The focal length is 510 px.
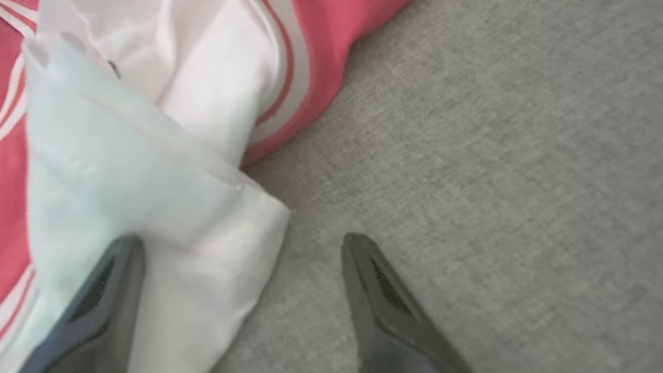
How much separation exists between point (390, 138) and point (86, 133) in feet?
0.22

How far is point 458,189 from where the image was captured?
0.11 m

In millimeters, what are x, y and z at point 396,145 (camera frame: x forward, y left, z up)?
(121, -14, 9)

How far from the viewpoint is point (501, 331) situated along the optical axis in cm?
9.0

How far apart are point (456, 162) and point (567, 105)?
28 millimetres

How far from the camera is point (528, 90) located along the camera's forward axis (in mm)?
125

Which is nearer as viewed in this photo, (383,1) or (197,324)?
(197,324)

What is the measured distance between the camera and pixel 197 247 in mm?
101

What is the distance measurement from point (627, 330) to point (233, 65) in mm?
90

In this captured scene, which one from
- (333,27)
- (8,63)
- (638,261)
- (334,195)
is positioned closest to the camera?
(638,261)

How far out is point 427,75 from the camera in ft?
0.44

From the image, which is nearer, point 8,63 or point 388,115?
point 388,115

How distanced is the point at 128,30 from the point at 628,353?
0.402ft

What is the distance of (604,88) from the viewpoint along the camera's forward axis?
121 mm

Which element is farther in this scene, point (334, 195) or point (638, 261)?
point (334, 195)

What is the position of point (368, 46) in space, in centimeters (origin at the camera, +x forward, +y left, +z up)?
(14.7, -1.0, 3.9)

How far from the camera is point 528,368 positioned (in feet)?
0.28

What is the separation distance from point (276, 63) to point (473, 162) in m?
0.05

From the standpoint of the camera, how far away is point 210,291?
0.10 meters

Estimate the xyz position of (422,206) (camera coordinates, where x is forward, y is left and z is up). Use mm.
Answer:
(109, -18, -4)

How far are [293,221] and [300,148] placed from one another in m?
0.02

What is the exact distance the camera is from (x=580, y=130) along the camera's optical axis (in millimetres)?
115

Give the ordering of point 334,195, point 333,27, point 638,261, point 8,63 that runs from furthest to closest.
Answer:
1. point 8,63
2. point 333,27
3. point 334,195
4. point 638,261
